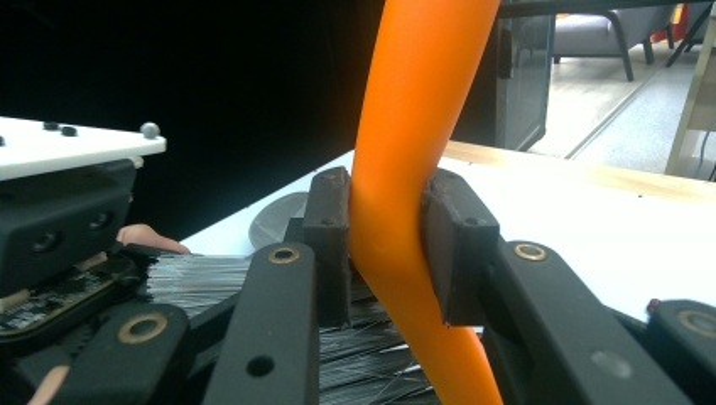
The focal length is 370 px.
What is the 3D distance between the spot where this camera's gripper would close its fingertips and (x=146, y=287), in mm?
102

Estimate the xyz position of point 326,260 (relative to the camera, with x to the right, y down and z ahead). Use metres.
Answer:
(-0.006, 0.012, 0.077)

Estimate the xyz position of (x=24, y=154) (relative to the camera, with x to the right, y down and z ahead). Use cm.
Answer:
(-10.3, -1.5, 11.2)

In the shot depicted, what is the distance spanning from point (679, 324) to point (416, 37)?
6.9 centimetres

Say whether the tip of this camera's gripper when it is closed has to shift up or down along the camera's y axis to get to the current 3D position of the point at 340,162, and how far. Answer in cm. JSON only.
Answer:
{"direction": "up", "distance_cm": 6.9}

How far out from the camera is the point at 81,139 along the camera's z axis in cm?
13.5

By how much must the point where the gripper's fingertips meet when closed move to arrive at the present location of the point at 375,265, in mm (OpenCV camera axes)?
(-4, 10, -17)

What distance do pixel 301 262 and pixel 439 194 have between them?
0.123 feet

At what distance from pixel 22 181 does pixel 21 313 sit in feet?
0.136

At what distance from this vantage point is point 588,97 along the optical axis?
260.9 cm

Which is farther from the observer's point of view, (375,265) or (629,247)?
(629,247)

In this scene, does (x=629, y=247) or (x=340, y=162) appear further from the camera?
(x=340, y=162)

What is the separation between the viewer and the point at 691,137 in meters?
1.247

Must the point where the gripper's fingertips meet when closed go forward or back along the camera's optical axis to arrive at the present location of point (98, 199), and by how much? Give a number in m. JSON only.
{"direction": "forward", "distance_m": 0.022}

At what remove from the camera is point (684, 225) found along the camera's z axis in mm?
342

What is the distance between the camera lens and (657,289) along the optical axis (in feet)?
0.931

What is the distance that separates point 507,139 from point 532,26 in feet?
1.606

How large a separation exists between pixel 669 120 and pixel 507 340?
2.715m

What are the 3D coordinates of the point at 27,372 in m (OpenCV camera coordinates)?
(-0.091, 0.047, 0.101)

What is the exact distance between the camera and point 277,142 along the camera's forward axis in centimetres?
91.4

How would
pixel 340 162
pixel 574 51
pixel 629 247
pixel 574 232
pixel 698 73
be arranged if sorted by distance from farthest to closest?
pixel 574 51 > pixel 698 73 > pixel 340 162 > pixel 574 232 > pixel 629 247

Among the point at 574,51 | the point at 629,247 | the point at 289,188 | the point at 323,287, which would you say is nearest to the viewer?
the point at 323,287

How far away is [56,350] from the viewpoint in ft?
0.370

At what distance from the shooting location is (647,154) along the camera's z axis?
1.780 m

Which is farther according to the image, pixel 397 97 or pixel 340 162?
pixel 340 162

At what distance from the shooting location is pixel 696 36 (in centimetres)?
338.0

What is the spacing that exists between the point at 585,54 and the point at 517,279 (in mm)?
3602
